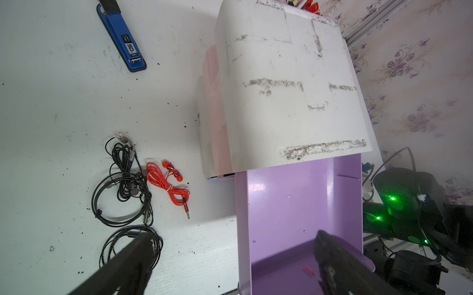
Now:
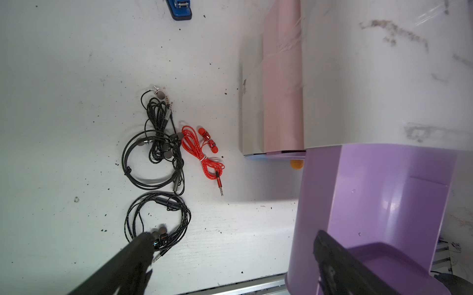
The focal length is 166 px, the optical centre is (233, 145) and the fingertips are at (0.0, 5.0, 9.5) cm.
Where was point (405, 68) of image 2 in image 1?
[281, 108]
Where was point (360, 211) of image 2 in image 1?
[300, 212]
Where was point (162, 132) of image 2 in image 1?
[128, 172]
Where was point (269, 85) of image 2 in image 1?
[211, 121]
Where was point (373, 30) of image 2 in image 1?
[251, 87]
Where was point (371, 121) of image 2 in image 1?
[258, 152]
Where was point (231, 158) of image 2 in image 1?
[197, 182]
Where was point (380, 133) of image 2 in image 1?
[264, 159]
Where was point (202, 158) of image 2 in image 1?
[168, 188]
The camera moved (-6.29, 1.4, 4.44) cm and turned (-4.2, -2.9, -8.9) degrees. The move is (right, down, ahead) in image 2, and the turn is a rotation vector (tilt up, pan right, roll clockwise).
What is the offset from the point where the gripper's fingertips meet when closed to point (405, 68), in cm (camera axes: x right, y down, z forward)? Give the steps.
Match in image 1: (281, 108)
Lens distortion: small
Corrected for the turn = (281, 108) rotated by (4.2, 2.9, 8.9) degrees = (298, 103)
Disparity in x = 298 - 405 = -107 px
Pixels from centre = 298 - 233 = 65 px
Depth = (focal length * move right - pixels from centre * move ahead) / disparity = (166 * (-6.29) - 65 * 4.44) / (-107) = (-1044.14 - 288.6) / (-107) = -1332.74 / (-107) = 12.5 cm
Right of the camera ~ 13.0 cm
Down from the camera ~ -5.4 cm
From the fingertips = (right, down, depth) - fingertips = (13.0, -5.4, 12.5) - (0.0, 5.0, 9.5) = (13.0, -10.4, 3.0) cm
Between the fingers? no
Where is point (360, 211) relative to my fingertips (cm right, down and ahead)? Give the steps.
Match in image 1: (300, 212)
Lens distortion: small
Corrected for the turn = (300, 212) rotated by (4.2, 2.9, 8.9) degrees = (298, 209)
Disparity in x = 298 - 360 = -62 px
Pixels from centre = 298 - 233 = 65 px
Depth = (focal length * move right - pixels from centre * move ahead) / disparity = (166 * (-6.29) - 65 * 4.44) / (-62) = (-1044.14 - 288.6) / (-62) = -1332.74 / (-62) = 21.5 cm
Right of the camera ~ 16.5 cm
Down from the camera ~ 8.0 cm
From the fingertips = (right, down, depth) - fingertips = (16.5, 8.0, 21.5) - (0.0, 5.0, 9.5) = (16.5, 3.0, 12.0) cm
Between the fingers? no
